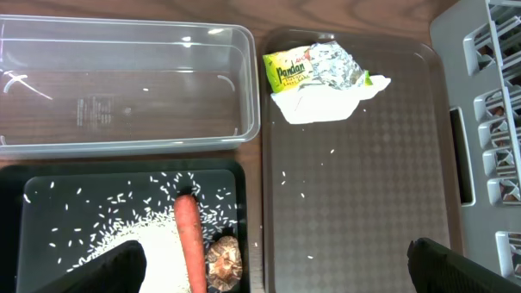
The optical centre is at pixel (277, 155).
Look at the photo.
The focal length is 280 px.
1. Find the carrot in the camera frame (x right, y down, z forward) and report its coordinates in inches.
(-4.3, 2.6, 13.0)
